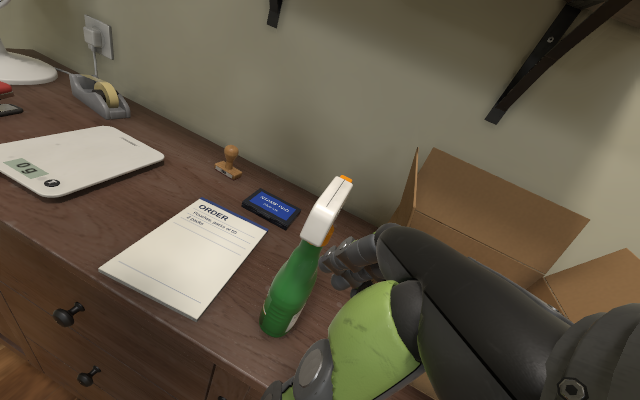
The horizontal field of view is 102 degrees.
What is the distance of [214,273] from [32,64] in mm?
799

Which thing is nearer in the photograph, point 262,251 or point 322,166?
point 262,251

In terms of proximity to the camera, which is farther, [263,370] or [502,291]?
[263,370]

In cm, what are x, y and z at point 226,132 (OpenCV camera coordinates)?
(-25.4, -18.3, 70.3)

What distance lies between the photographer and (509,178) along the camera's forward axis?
523mm

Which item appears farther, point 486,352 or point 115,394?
point 115,394

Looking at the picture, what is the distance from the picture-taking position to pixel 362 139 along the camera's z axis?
58.8 cm

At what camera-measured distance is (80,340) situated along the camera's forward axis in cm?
51.1

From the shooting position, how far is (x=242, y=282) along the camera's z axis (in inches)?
16.06

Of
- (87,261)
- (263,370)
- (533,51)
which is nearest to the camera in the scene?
(263,370)

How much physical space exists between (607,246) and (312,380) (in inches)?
28.22

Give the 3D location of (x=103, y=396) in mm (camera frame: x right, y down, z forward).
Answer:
(-538, 489, 645)

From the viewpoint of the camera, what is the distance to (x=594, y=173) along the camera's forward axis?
0.473 metres

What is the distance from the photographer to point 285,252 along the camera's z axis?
1.605 feet

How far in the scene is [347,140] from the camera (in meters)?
0.601

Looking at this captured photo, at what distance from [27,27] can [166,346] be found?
106.1 cm

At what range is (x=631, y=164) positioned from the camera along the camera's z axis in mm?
450

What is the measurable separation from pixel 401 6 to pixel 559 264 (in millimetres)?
620

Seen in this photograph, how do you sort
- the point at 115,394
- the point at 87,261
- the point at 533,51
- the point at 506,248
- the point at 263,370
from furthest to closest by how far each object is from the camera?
1. the point at 115,394
2. the point at 506,248
3. the point at 533,51
4. the point at 87,261
5. the point at 263,370

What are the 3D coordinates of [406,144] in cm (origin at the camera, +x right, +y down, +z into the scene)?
(18.7, -12.0, 56.1)

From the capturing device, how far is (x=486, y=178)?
1.542 ft

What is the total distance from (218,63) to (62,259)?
0.505 metres

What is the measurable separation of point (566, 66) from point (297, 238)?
550mm
